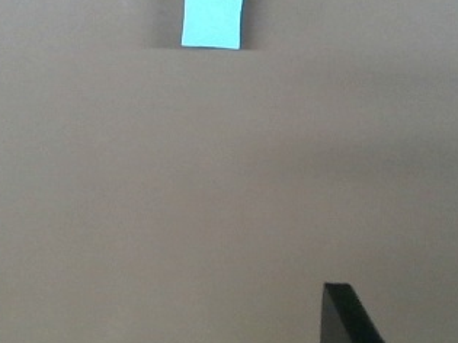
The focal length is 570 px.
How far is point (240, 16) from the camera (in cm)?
62.3
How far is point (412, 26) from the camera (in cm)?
61.9
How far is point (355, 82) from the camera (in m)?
0.63
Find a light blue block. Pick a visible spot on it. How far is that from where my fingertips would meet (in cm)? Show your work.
Where the fingertips would meet: pixel (156, 315), depth: about 16.4 cm
Light blue block: pixel (211, 7), depth: about 56.1 cm
Ahead = object depth - fingertip depth = 56.1 - 16.4 = 39.7 cm
Right of the fingertips: about 3.0 cm
Down from the fingertips: about -15.6 cm
Total distance = sqrt(ahead^2 + right^2 + down^2) = sqrt(39.7^2 + 3.0^2 + (-15.6)^2) = 42.8 cm
